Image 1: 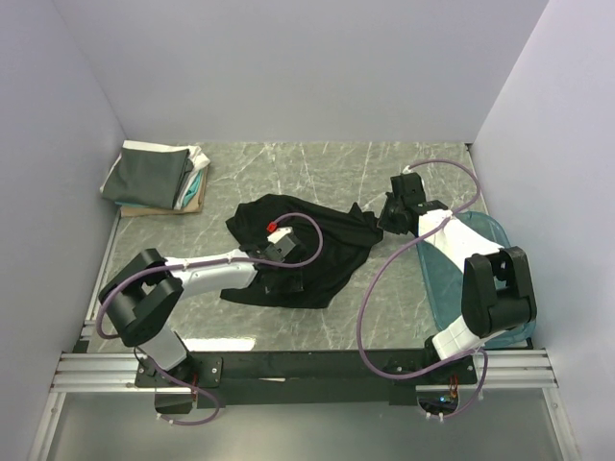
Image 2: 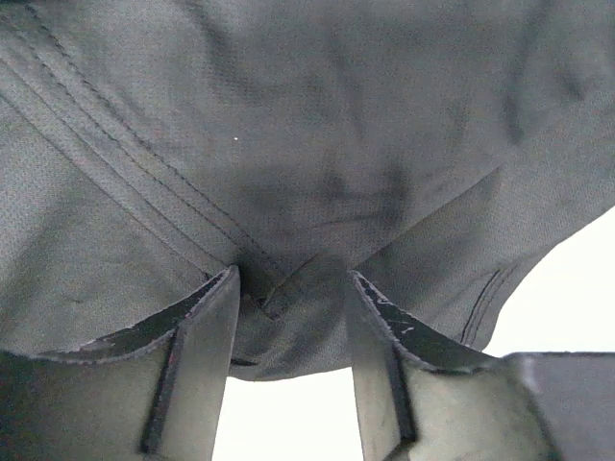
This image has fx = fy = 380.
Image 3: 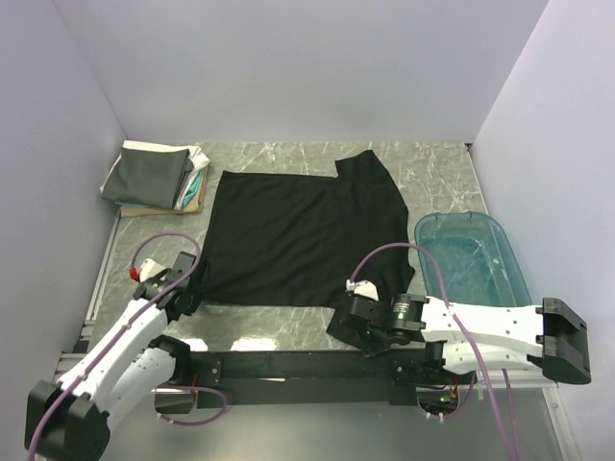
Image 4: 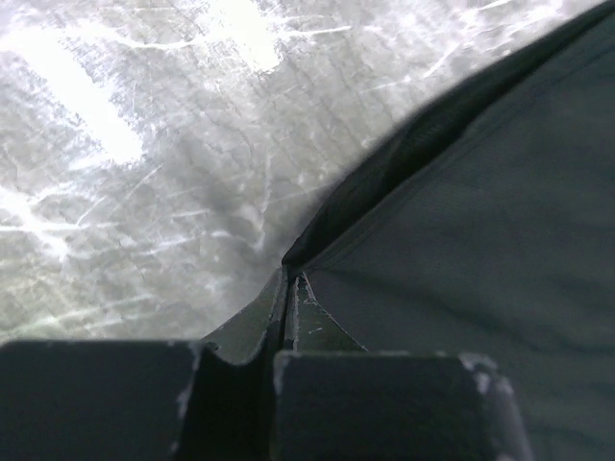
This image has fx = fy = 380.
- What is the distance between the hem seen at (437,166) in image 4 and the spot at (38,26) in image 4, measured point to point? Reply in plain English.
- Between the hem seen at (437,166) in image 4 and the spot at (38,26) in image 4, the distance is 0.158 m.
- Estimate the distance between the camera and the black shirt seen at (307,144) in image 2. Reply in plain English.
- The black shirt seen at (307,144) in image 2 has a depth from the camera of 0.133 m.
